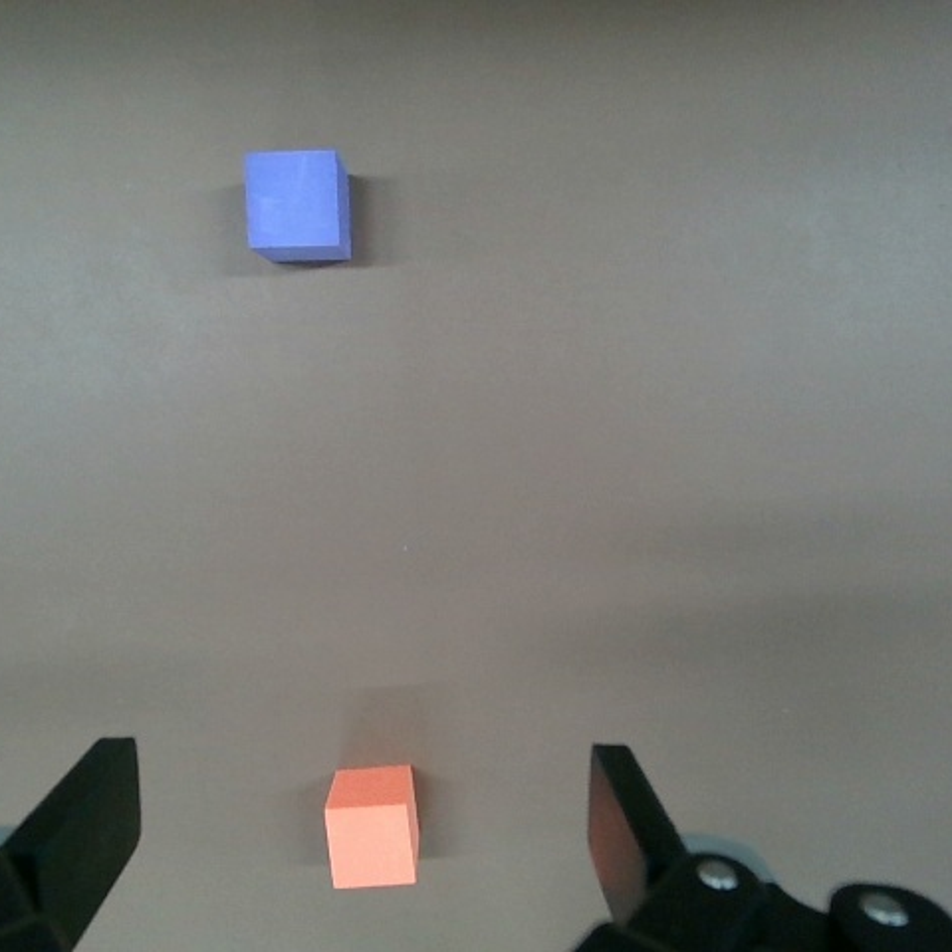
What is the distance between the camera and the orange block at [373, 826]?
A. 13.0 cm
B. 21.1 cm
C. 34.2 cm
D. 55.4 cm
D
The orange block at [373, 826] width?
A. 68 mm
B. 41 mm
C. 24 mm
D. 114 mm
A
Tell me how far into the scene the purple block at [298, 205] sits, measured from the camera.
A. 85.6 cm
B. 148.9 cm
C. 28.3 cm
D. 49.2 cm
D
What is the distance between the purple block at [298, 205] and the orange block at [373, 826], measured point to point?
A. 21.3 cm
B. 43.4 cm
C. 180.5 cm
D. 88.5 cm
B
